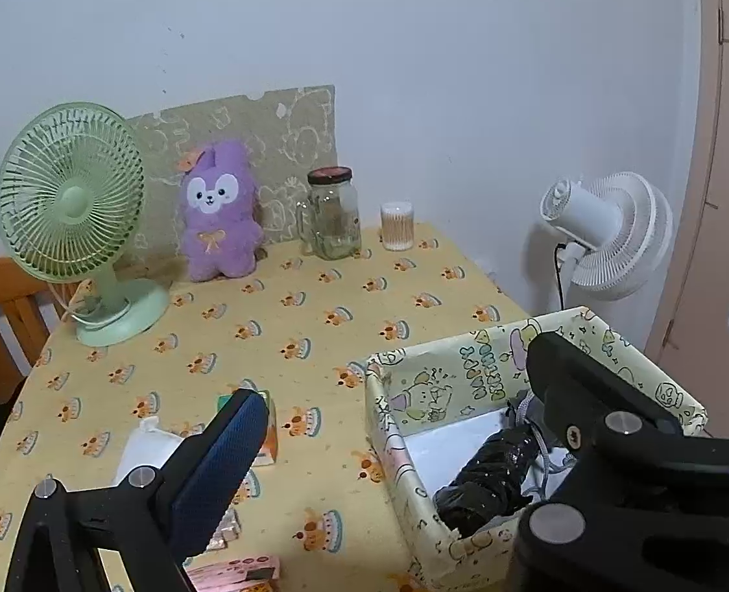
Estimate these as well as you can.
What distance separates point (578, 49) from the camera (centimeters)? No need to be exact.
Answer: I'd estimate 68 centimeters.
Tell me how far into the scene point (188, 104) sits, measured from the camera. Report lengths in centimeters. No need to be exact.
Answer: The camera is 58 centimeters from point (188, 104).
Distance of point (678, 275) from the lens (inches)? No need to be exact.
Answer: About 39 inches from the camera.
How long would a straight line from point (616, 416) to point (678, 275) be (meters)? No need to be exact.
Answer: I'd say 1.35 meters.
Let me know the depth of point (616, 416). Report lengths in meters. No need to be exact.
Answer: About 0.06 meters from the camera.
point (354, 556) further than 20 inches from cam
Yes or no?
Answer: No
